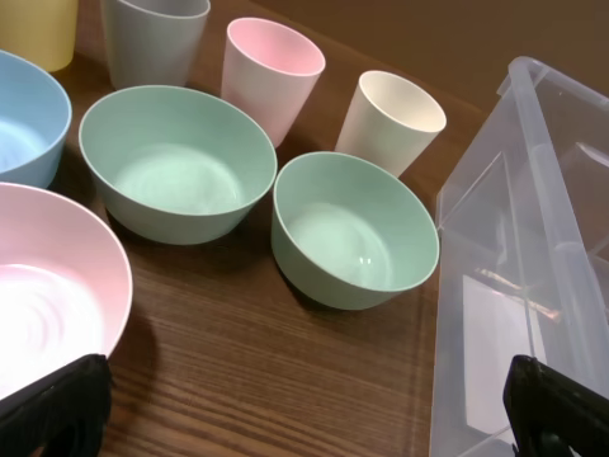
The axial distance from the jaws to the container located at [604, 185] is 27.9 centimeters.
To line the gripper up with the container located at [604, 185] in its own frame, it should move 26.5 centimeters to the right and 5.5 centimeters down.
